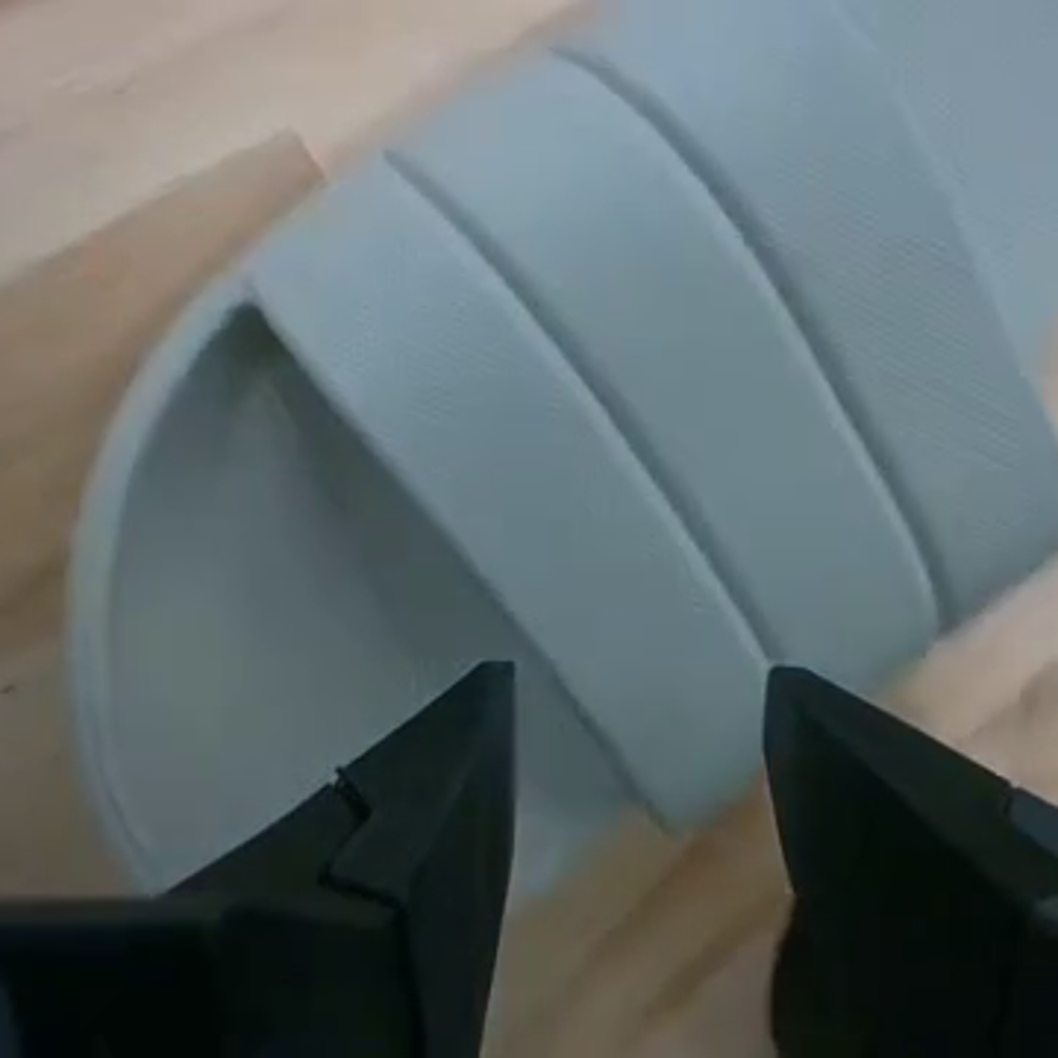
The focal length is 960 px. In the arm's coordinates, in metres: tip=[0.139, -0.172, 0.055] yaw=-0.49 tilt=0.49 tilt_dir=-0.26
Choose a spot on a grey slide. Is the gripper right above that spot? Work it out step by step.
Grey slide: at (592, 415)
Spot straight below the gripper: (606, 677)
Offset right in the picture ≈ -0.001 m
Offset up in the picture ≈ 0.032 m
Picture right, in the arm's axes = (cos(yaw), sin(yaw)) = (cos(-0.49), sin(-0.49)) = (0.882, -0.471)
Picture up, in the arm's axes = (-sin(yaw), cos(yaw)) = (0.471, 0.882)
Move = offset right × picture right + offset up × picture up = -0.001 × (0.882, -0.471) + 0.032 × (0.471, 0.882) = (0.014, 0.029) m
Target = tip + move = (0.139, -0.172) + (0.014, 0.029) = (0.153, -0.143) m
Distance to move = √(0.014² + 0.029²) = 0.032 m
Lined up (within 0.02 m)? 0.032 ≥ 0.02, so no
